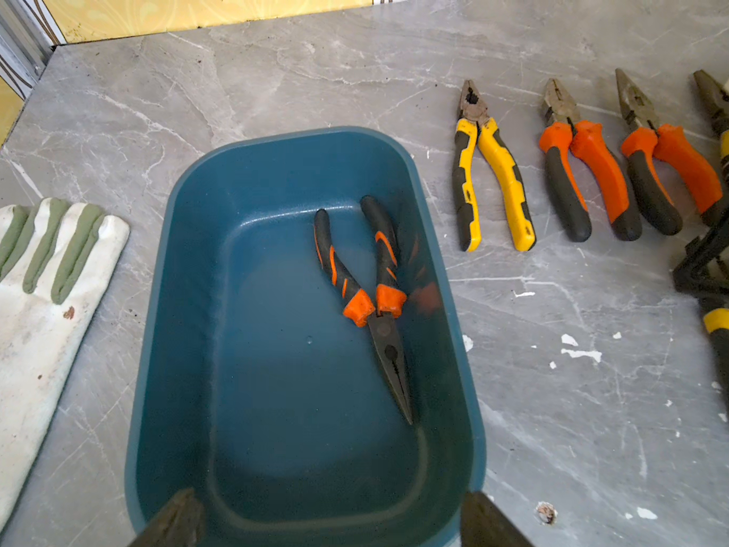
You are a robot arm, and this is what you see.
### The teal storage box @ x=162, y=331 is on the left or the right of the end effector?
Left

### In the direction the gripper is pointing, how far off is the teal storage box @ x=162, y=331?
11.1 cm

